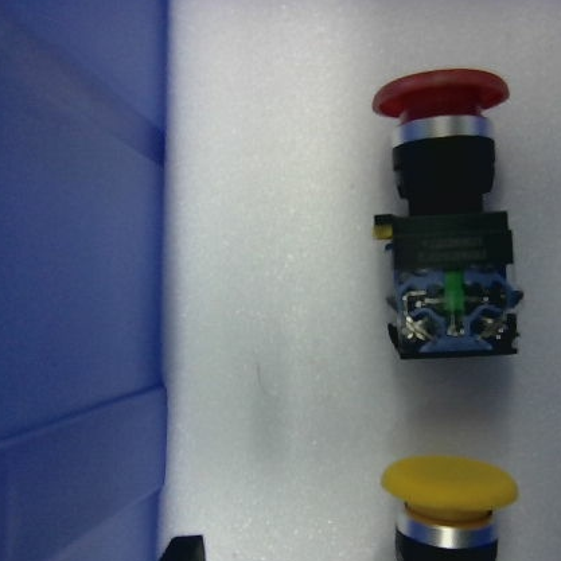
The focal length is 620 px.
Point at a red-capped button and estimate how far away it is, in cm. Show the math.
Pixel: (450, 92)
Edge pixels: (373, 101), (506, 86)
Size in the image = sqrt((506 - 373)^2 + (101 - 86)^2) = 134 px
Actual size ≈ 3.6 cm
Distance from the camera = focal length * actual size / size in the image = 620 * 3.6 / 134 = 16.7 cm
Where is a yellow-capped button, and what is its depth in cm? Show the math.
Pixel: (444, 489)
Edge pixels: (385, 489), (517, 489)
Size in the image = 517 - 385 = 132 px
Actual size ≈ 3.9 cm
Distance from the camera = focal length * actual size / size in the image = 620 * 3.9 / 132 = 18.3 cm
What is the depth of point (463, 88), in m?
0.164
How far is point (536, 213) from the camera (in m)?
0.197
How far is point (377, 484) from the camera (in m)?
0.201
